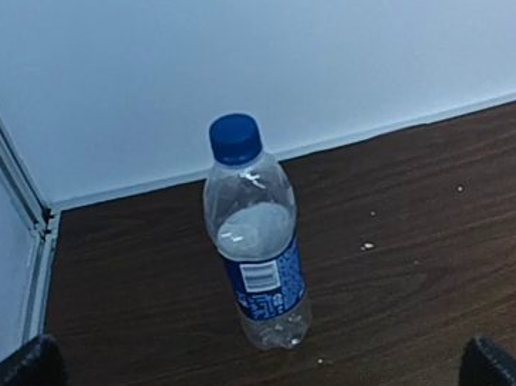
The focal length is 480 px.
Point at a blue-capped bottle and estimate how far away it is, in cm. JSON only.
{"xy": [249, 197], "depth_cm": 29.6}
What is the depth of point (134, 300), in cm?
47.0
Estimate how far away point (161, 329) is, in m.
0.436
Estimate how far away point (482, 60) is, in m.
0.634
